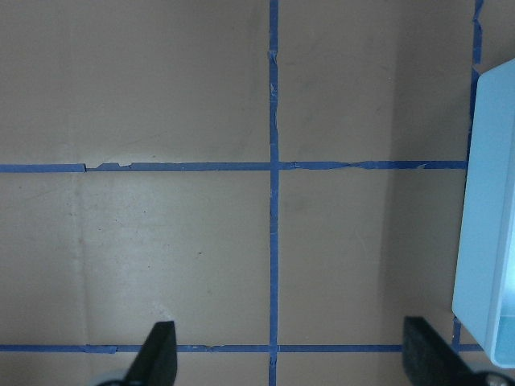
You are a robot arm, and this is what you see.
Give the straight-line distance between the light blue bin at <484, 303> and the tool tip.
33.3 cm
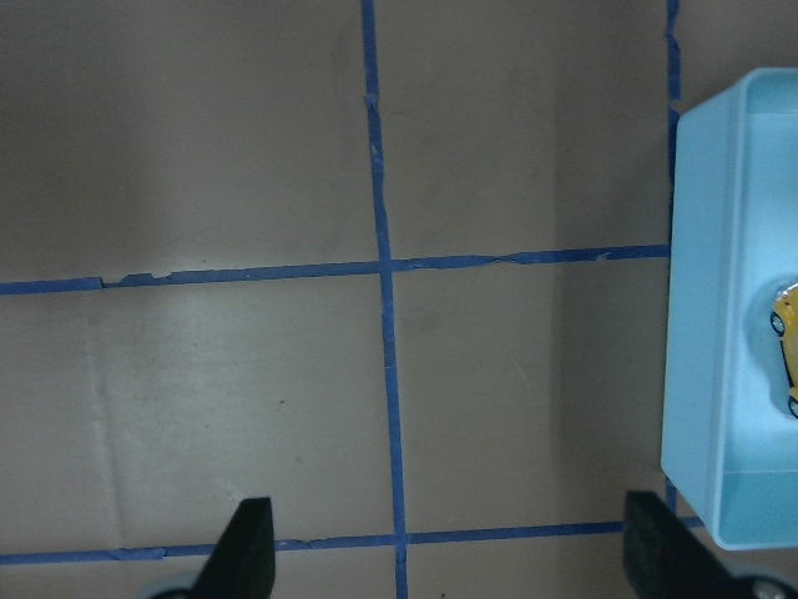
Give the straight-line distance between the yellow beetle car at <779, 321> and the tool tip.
43.4 cm
